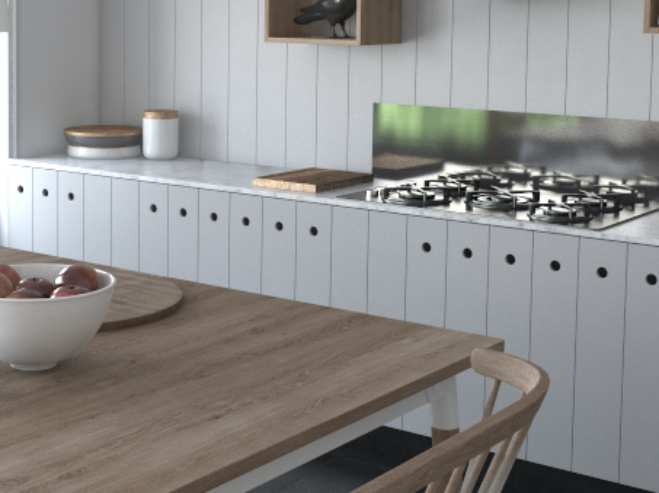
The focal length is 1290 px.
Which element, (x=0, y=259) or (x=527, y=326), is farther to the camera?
(x=527, y=326)

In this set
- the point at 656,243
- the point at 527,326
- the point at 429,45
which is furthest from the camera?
the point at 429,45

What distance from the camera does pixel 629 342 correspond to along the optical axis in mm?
4046

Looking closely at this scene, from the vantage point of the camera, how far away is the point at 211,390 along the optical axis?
2.36 meters

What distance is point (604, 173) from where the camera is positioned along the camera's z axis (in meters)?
4.60

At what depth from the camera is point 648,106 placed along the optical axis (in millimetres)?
4482

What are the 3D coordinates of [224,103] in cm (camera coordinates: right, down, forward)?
(-45, -61, 550)

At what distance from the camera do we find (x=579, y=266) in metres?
4.10

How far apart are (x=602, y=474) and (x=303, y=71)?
2018 millimetres

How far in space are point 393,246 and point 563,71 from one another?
35.0 inches

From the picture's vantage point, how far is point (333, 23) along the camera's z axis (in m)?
4.93

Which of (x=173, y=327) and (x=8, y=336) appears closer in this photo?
(x=8, y=336)

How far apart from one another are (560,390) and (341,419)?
6.81 feet

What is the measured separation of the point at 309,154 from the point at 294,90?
0.27 metres

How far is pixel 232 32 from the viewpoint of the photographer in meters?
5.42

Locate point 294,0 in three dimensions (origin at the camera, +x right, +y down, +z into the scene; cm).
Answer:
(-14, -98, 507)

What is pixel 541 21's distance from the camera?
464cm

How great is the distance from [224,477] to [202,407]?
284 millimetres

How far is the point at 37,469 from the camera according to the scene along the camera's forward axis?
195 centimetres

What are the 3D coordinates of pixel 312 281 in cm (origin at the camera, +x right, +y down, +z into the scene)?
(-6, 12, 467)

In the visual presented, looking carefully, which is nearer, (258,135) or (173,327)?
(173,327)

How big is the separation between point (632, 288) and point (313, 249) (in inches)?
45.8

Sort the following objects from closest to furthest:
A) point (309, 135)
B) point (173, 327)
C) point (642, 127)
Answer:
point (173, 327), point (642, 127), point (309, 135)
